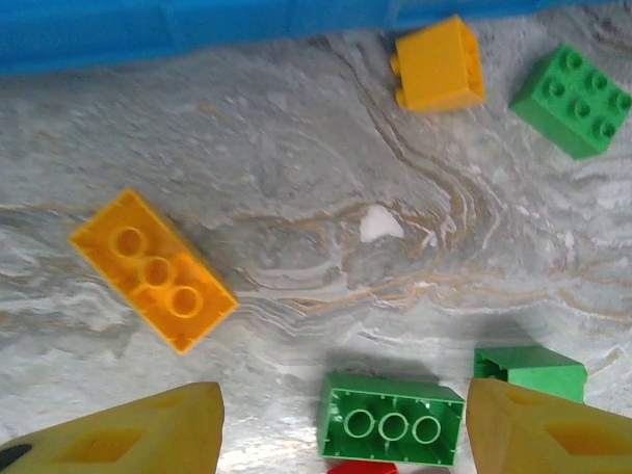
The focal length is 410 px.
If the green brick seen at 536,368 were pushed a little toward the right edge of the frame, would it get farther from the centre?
yes
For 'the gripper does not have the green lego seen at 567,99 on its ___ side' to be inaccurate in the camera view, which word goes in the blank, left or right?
right
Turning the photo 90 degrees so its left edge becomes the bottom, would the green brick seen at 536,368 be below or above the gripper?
above
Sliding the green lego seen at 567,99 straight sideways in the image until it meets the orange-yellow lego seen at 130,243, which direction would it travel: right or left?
left
